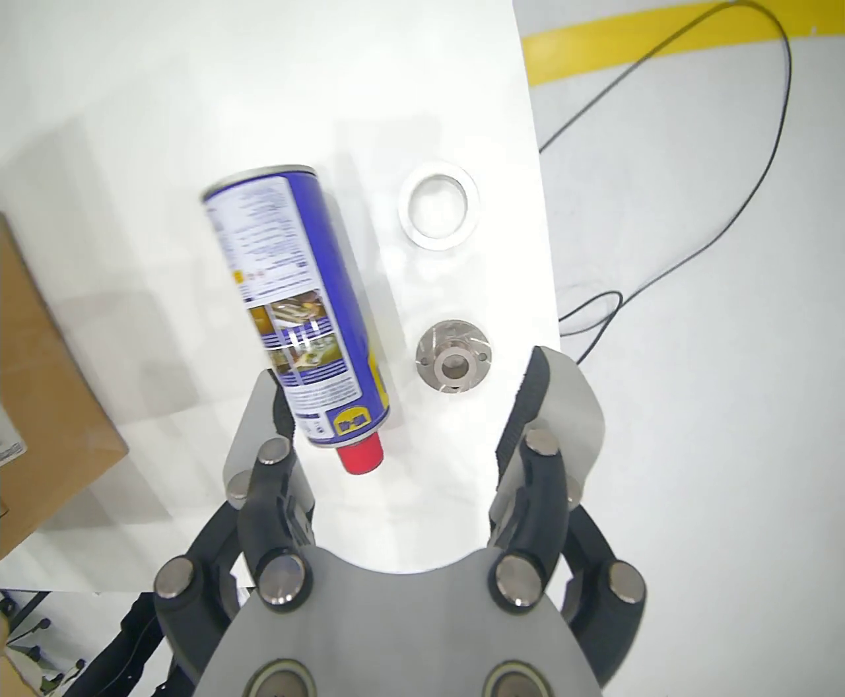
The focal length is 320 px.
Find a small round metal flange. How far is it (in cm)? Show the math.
Position in the image: (432, 350)
Opposite edges: (415, 356), (492, 356)
Size in pixels = 492 − 415 = 77 px
Actual size ≈ 5.6 cm
Distance = focal length × actual size / size in pixels = 320 × 5.6 / 77 = 23.3 cm
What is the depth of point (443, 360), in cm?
22.6
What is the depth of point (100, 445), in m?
0.28
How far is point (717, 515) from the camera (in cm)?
95.0
